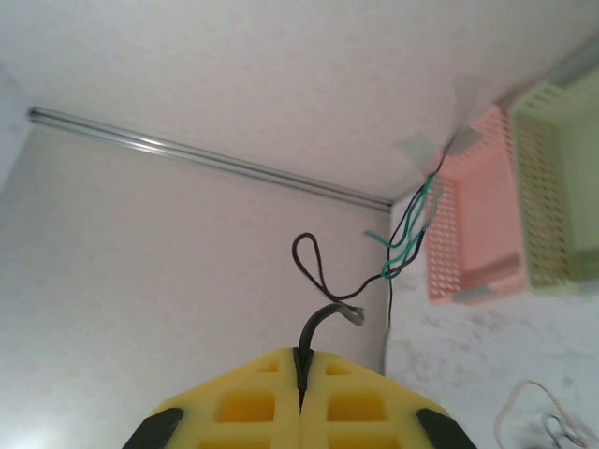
Report the depth value at the spot at pixel 377,246. Answer in a sentence. The spot at pixel 377,246 sits about 41.8 in away.
Report the depth value at the spot at pixel 150,225. Answer in a sentence. The spot at pixel 150,225 sits about 34.7 in away.
Report the depth value at the spot at pixel 565,349. Answer in a sentence. The spot at pixel 565,349 sits about 18.9 in away.
Report the depth value at the spot at pixel 342,354. Answer in a sentence. The spot at pixel 342,354 sits about 37.2 in away.
